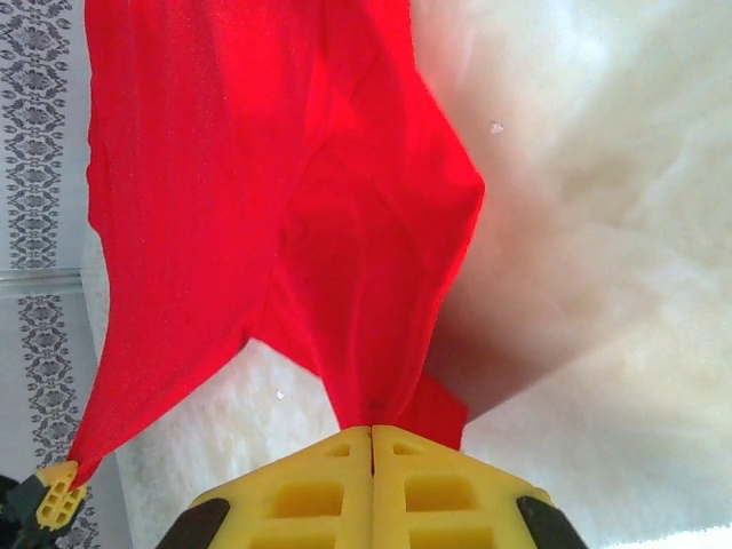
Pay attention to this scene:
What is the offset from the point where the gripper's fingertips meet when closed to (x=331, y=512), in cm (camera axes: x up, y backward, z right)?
(-0.2, 2.2, -0.6)

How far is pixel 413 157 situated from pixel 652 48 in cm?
7.5

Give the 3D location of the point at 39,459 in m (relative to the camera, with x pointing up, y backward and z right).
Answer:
(-0.302, -0.747, -0.549)

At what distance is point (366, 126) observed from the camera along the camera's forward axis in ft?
0.59

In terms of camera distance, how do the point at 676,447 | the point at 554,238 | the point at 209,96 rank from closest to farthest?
the point at 676,447 < the point at 554,238 < the point at 209,96

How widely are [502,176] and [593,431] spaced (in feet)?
0.27

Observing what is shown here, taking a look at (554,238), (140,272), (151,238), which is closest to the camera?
(554,238)

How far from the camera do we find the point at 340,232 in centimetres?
19.5

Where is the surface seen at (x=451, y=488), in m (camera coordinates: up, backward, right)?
(-0.033, -0.071, 0.013)

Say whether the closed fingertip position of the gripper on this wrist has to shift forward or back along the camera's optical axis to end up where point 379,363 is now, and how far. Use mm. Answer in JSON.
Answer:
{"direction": "forward", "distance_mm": 68}

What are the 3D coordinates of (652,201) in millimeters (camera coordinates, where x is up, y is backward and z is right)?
(20, -113, 73)

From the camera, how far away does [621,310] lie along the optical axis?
12.0cm

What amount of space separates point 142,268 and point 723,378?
43.8 centimetres

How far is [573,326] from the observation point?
0.430 ft

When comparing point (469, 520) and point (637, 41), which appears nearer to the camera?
point (469, 520)

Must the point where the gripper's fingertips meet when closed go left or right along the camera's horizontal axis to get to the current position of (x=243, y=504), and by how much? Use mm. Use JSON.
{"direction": "left", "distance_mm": 18}

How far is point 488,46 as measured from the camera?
146 millimetres

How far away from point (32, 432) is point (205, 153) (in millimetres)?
741

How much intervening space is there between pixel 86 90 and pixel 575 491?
743 mm

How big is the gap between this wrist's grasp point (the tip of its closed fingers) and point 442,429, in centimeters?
6.9

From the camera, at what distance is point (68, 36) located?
558 mm

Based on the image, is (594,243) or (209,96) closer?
(594,243)

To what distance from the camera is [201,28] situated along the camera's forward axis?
0.28 meters

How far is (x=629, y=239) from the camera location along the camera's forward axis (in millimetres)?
118

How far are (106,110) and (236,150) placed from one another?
0.30 meters

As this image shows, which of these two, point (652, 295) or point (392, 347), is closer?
point (652, 295)

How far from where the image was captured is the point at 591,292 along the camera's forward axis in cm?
12.6
